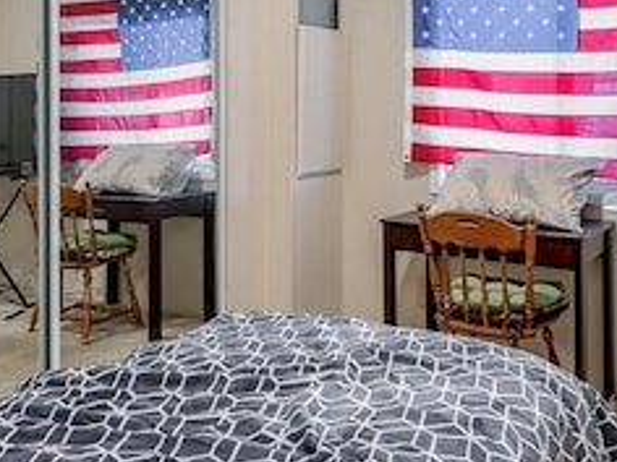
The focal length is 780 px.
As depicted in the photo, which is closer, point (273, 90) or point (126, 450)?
point (126, 450)

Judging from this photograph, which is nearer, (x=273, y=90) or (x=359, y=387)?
(x=359, y=387)

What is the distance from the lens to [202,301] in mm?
3701

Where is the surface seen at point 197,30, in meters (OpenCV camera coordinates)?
(-0.50, -0.91, 3.45)

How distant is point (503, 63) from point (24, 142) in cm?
209

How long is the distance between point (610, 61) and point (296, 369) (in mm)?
2173

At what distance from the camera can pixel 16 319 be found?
2935 mm

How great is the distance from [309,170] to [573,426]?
2212 millimetres

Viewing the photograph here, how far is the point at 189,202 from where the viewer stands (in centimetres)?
355

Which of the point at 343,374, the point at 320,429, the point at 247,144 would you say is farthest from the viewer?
the point at 247,144

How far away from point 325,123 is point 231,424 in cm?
246

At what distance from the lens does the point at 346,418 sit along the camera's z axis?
160cm

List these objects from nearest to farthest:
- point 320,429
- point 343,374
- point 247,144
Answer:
1. point 320,429
2. point 343,374
3. point 247,144

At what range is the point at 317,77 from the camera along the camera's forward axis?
3791 millimetres

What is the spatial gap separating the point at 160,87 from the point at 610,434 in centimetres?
224

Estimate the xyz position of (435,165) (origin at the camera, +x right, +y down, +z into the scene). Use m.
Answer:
(0.63, -0.33, 3.84)

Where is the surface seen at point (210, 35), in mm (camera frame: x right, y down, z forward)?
(-447, -899, 3480)

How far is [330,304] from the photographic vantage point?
4.11 m

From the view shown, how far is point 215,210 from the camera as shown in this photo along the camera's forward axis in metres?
3.63

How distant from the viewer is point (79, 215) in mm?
3040

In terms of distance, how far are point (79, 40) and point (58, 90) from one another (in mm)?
221

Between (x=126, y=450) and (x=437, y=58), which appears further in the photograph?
(x=437, y=58)

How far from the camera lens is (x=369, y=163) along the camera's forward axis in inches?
159
